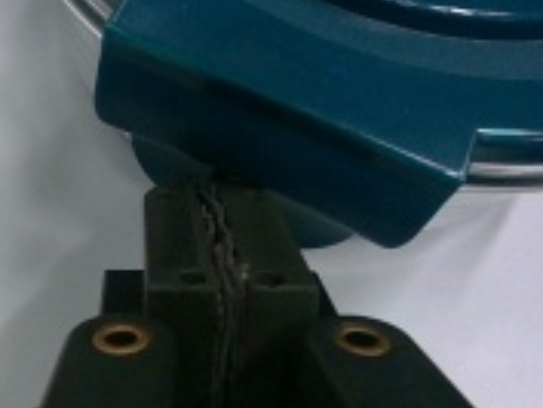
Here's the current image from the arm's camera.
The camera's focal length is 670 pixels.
1. Say whether the spot at (47, 256) is located less than 0.09 m from the camera that shot this. Return JSON.
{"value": false}
2. Please report the distance between the lens and the spot at (222, 314). Answer in meters. Return JSON.
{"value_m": 0.077}
3. Work out how far the spot at (167, 59) is from the camera's viewpoint. Answer in meters. Return JSON.
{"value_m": 0.086}
4. How far away does the spot at (185, 29) sit from the point where this was shot, in meters? Return JSON.
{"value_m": 0.088}
5. Tell me how far into the scene the spot at (477, 115) sits, measured from the camera. Answer in meters. Return JSON.
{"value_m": 0.092}
6. Hey, which is nearer the camera, the spot at (326, 384) or the spot at (320, 210)? Return JSON.
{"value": "spot at (326, 384)"}
7. Between the spot at (326, 384) and the spot at (320, 210), how far is it, in meters? Return JSON.
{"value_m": 0.034}
8. The spot at (167, 59) is how far from the spot at (222, 314), in meters? Return JSON.
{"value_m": 0.033}
